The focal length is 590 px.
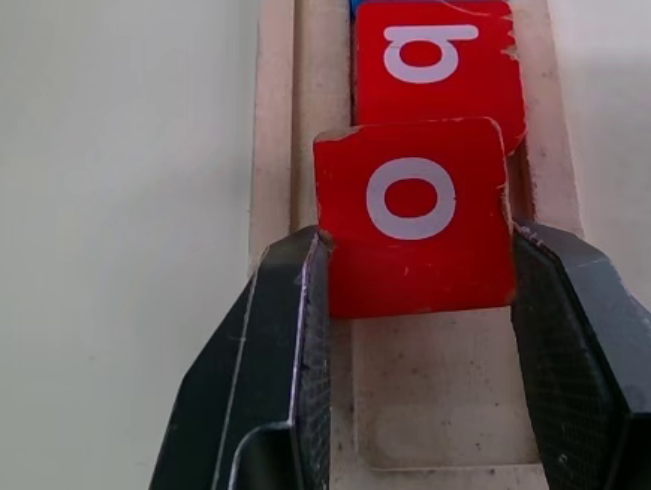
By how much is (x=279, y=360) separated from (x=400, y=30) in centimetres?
7.4

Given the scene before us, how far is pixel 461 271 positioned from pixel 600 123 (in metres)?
0.052

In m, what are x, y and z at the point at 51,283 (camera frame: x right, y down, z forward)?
(-0.050, 0.007, 0.113)

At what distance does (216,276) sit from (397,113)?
0.148 feet

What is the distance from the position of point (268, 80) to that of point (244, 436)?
78mm

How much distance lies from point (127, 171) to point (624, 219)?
3.82 inches

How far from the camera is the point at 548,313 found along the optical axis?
77 mm

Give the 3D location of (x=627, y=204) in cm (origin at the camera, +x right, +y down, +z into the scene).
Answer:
(5.9, -0.8, 11.0)

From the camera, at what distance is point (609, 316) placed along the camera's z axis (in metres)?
0.066

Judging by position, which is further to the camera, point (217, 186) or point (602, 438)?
point (217, 186)

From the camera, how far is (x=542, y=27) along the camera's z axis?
0.386ft

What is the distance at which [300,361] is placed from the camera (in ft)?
0.216

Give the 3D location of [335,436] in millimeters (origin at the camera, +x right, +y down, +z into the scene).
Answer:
(2, 32, 101)

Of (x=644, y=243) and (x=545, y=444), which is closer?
(x=545, y=444)

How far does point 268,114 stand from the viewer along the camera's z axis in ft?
0.380

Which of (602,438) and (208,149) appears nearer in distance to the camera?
(602,438)

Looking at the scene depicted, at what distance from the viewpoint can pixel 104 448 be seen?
10.4 cm

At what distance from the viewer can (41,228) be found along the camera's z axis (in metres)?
0.116

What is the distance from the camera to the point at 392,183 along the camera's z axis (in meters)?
0.094

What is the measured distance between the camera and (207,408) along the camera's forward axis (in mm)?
63

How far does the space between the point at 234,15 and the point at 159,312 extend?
6.5cm
